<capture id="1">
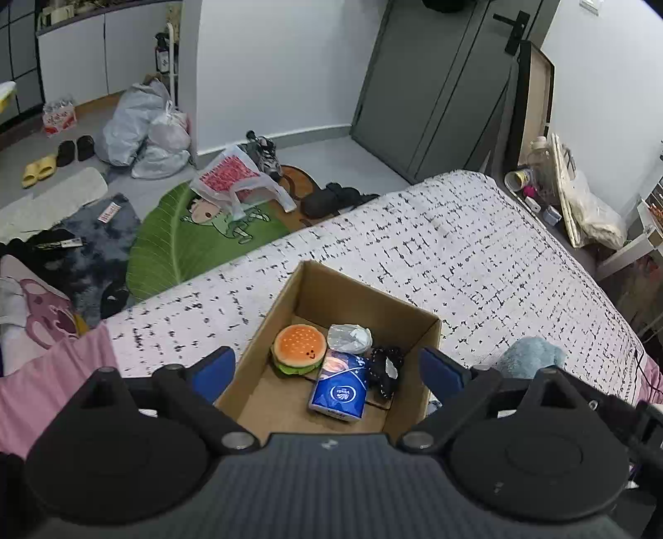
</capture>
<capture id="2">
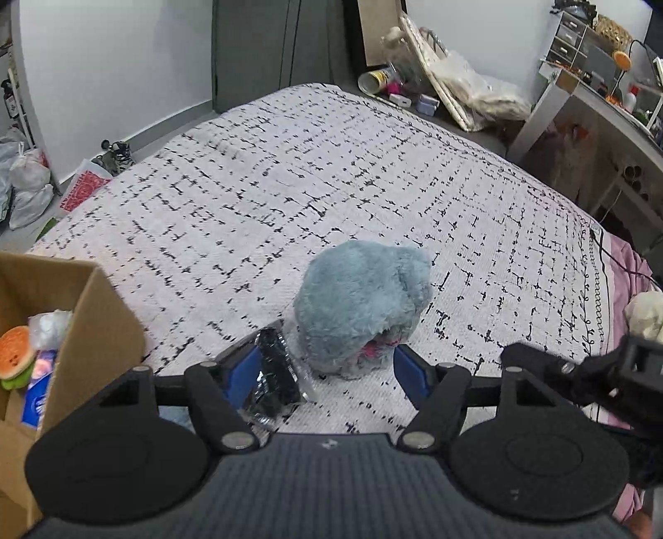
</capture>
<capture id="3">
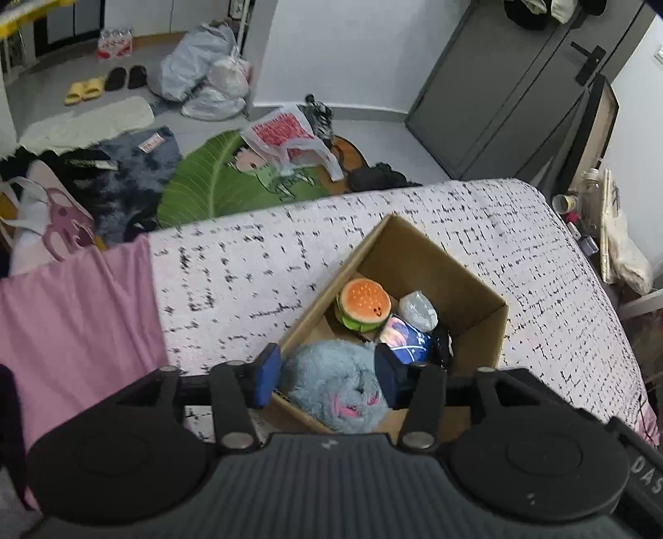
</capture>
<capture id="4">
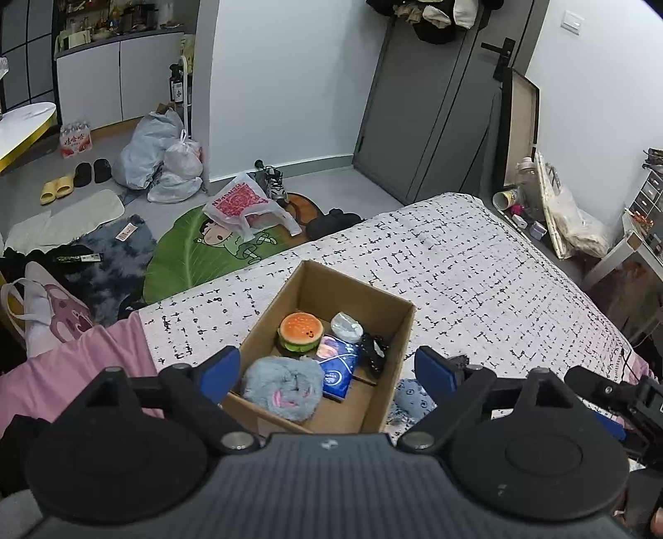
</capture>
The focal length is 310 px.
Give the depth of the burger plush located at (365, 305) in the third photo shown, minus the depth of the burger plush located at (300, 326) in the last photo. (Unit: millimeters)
-93 mm.
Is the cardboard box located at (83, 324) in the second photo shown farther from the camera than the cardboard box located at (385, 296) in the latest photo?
No.
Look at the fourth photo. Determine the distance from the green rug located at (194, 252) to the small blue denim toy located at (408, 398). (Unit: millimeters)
966 mm.
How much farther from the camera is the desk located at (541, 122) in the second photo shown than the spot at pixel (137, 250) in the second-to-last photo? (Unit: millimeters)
201 mm.
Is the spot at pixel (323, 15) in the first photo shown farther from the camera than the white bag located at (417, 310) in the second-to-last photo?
Yes.
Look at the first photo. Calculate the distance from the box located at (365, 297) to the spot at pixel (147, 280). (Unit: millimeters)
781 mm.
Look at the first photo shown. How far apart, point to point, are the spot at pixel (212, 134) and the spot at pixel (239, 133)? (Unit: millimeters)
129 mm.
